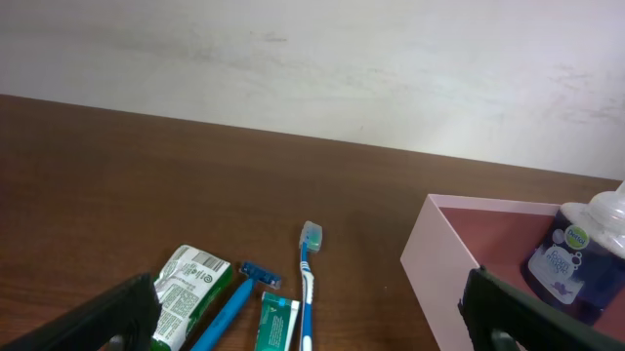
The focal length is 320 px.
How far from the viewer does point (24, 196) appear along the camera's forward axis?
1.153 feet

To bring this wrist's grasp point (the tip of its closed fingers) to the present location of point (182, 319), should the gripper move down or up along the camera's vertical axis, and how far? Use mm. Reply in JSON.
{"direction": "down", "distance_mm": 70}

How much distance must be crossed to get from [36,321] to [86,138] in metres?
0.33

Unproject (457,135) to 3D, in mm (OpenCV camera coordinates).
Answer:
(291, -83, 641)

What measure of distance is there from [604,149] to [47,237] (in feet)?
3.13

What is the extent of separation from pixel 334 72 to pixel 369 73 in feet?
0.21

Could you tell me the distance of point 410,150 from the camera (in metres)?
0.66

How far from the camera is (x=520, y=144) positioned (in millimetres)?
656

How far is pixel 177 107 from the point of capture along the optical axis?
0.60m

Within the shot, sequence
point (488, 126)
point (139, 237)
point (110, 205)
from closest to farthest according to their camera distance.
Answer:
point (139, 237)
point (110, 205)
point (488, 126)

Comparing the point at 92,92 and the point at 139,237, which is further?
the point at 92,92

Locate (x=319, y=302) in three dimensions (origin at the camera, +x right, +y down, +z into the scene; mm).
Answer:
(6, 119, 296)

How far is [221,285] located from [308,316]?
0.260 feet

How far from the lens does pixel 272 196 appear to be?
1.417 ft

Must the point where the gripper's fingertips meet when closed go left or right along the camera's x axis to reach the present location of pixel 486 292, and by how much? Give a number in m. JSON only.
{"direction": "right", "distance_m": 0.047}

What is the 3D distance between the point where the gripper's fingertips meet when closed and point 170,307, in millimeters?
183

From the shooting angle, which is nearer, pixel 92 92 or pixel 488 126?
pixel 92 92

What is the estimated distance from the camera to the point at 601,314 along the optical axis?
1.022 ft

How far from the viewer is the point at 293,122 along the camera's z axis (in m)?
0.62

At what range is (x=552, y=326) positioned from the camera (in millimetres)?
62

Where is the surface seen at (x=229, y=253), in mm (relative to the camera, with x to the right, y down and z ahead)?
(-87, 81, 329)

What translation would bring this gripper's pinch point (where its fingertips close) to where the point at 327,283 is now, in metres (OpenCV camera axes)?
(0.015, 0.074, 0.223)

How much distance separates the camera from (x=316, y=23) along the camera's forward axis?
529 millimetres

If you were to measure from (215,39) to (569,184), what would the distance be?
74.4 cm

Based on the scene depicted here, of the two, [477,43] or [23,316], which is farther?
[477,43]

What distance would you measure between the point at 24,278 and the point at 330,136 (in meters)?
0.49

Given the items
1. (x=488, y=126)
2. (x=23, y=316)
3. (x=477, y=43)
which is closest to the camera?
(x=23, y=316)
